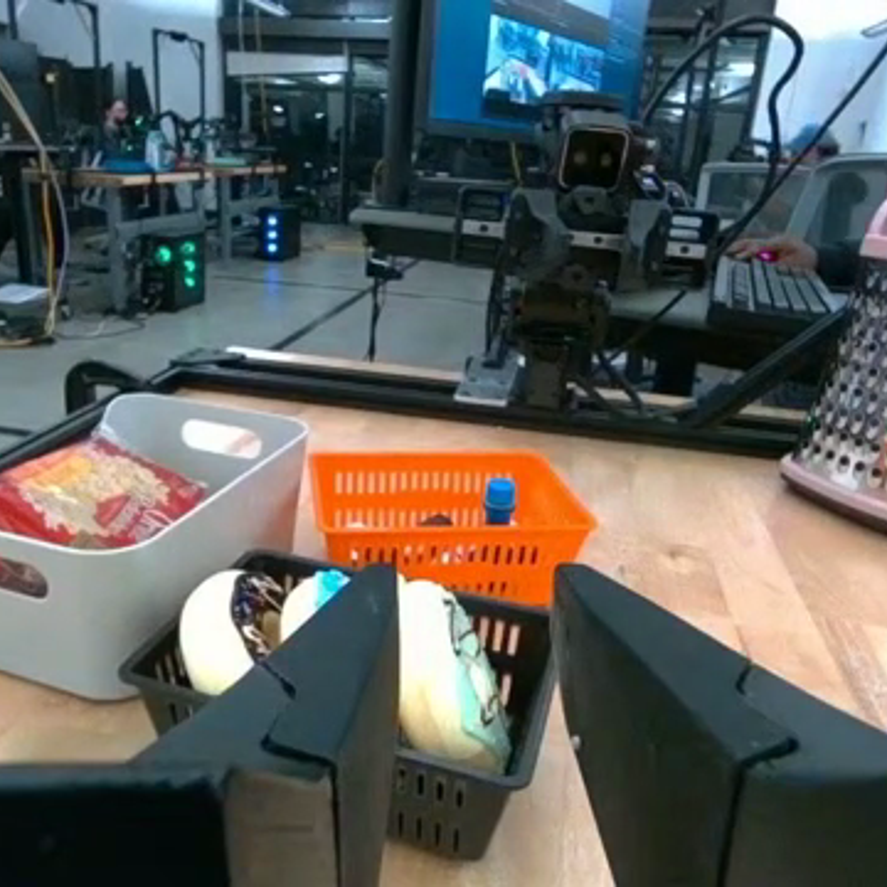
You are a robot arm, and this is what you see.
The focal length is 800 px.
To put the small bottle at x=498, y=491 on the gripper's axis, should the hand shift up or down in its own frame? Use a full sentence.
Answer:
In gripper coordinates, pointing straight at the small bottle at x=498, y=491 requires the gripper to move down.
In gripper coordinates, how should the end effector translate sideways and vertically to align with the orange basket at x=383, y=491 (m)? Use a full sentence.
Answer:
The in-plane displacement from the gripper axis to the orange basket at x=383, y=491 amounts to 0.021 m to the left and 0.146 m down.
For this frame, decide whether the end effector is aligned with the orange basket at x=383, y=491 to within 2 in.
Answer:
No.
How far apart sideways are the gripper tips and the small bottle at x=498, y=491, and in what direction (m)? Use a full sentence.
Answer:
The side-to-side move that centers the gripper on the small bottle at x=498, y=491 is 0.045 m to the right.
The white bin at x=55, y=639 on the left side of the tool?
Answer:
Yes.
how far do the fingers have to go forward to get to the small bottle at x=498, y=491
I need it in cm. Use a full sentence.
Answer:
Moving straight along its axis, the tool tip reaches the level of the small bottle at x=498, y=491 after 32.0 cm.
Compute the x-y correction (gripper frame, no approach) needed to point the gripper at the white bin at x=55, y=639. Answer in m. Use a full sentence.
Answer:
In gripper coordinates, pointing the fingers straight at the white bin at x=55, y=639 calls for a shift of 0.162 m to the left and 0.142 m down.
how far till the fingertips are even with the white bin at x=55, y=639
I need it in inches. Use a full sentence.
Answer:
Along where the gripper points, the separation between its tips and the white bin at x=55, y=639 is 8.0 in.
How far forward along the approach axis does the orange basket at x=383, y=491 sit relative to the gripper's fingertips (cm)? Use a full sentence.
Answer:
The along-axis distance from the fingertips to the orange basket at x=383, y=491 works out to 38.1 cm.
